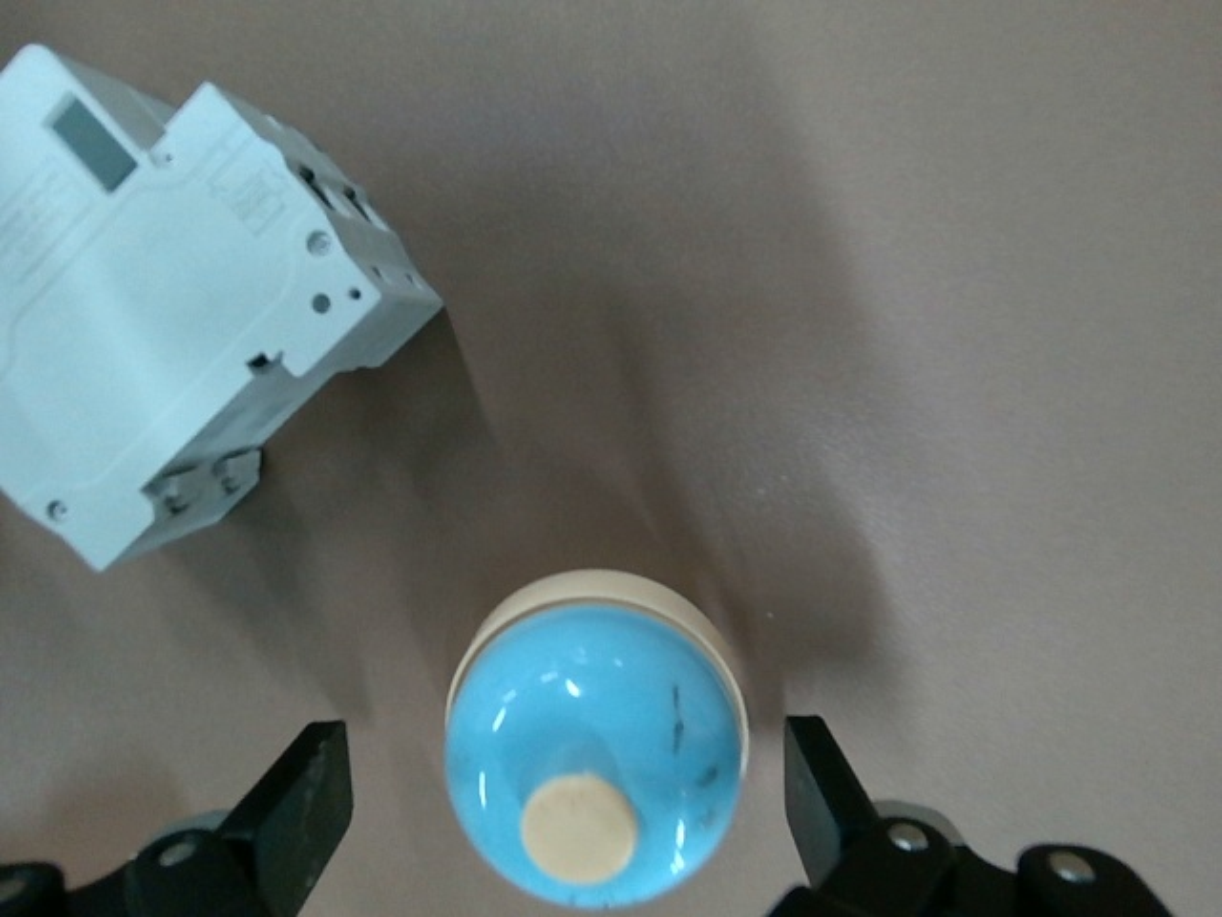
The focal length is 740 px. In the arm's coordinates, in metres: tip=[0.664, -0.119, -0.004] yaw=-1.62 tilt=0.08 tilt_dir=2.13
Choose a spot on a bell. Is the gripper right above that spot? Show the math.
Bell: pixel (596, 753)
Where the gripper would land: (566, 730)
Offset right in the picture ≈ 0.009 m
Offset up in the picture ≈ 0.016 m (as if seen from straight overhead; perspective puts the point's pixel below the landing spot)
Picture right, in the arm's axes = (cos(yaw), sin(yaw)) = (cos(-1.62), sin(-1.62)) = (-0.049, -0.999)
Picture up, in the arm's axes = (-sin(yaw), cos(yaw)) = (0.999, -0.049)
Move = offset right * picture right + offset up * picture up = 0.009 * (-0.049, -0.999) + 0.016 * (0.999, -0.049) = (0.016, -0.010) m
Target = tip + move = (0.664, -0.119) + (0.016, -0.010) = (0.680, -0.129) m
Distance to move = sqrt(0.016^2 + (-0.010)^2) = 0.019 m
Lined up (within 0.02 m)? 0.019 < 0.02, so yes
